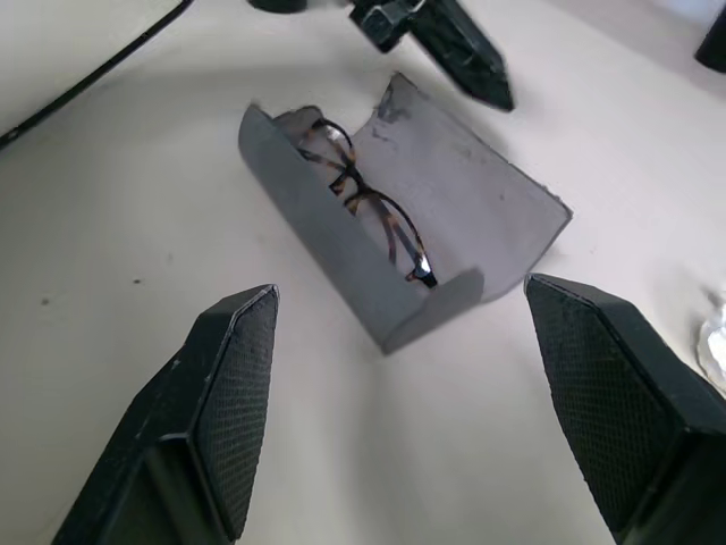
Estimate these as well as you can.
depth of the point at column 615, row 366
Its depth is about 6.8 cm.

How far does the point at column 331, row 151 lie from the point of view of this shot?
It's about 27.9 cm away.

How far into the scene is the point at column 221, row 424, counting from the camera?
The camera is 6.6 cm from the point at column 221, row 424.

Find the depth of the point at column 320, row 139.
Roughly 28.3 cm from the viewpoint.

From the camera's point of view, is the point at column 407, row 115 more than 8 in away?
Yes.

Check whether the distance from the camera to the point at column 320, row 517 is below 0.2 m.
Yes.

